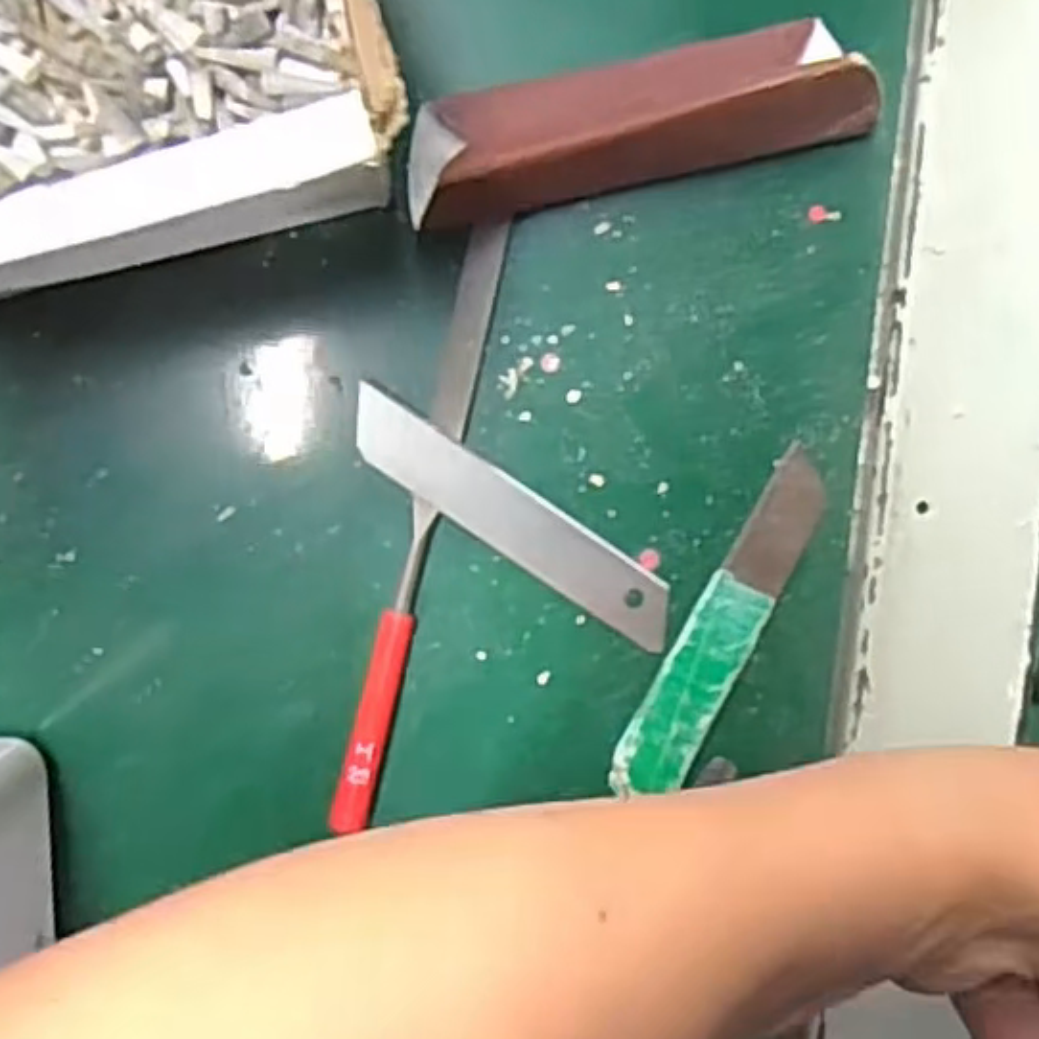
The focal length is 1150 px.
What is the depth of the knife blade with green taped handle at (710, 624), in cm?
31.2
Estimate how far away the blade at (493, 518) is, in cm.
30.7
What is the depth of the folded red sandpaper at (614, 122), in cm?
28.4
